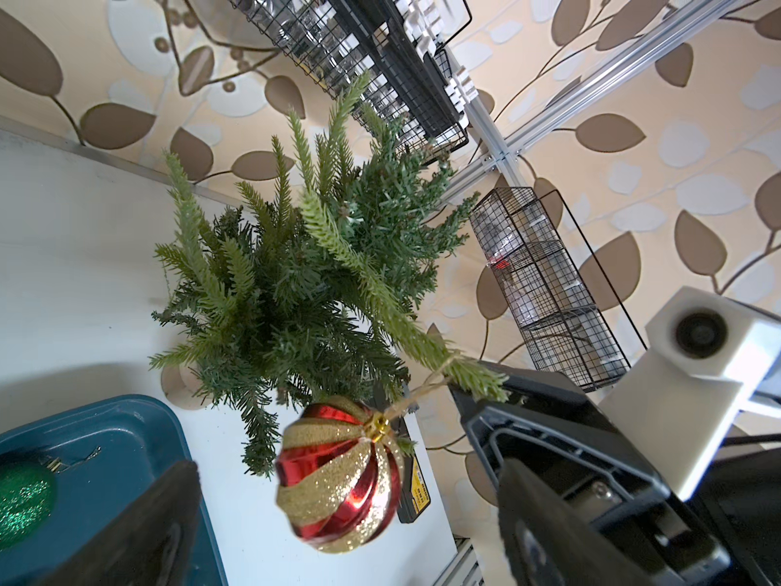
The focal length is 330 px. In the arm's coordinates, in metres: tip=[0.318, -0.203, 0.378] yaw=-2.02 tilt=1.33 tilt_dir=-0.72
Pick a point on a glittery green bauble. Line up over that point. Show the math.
Glittery green bauble: at (7, 499)
Spot straight below the gripper: (39, 568)
Offset right in the picture ≈ -0.049 m
Offset up in the picture ≈ 0.034 m
Picture right, in the arm's axes = (cos(yaw), sin(yaw)) = (cos(-2.02), sin(-2.02)) = (-0.434, -0.901)
Picture up, in the arm's axes = (-sin(yaw), cos(yaw)) = (0.901, -0.434)
Move = offset right × picture right + offset up × picture up = -0.049 × (-0.434, -0.901) + 0.034 × (0.901, -0.434) = (0.052, 0.029) m
New position = tip + move = (0.318, -0.203) + (0.052, 0.029) = (0.370, -0.174) m
Distance to move = √(0.052² + 0.029²) = 0.060 m
Already lined up (within 0.02 m)? 0.060 ≥ 0.02, so no
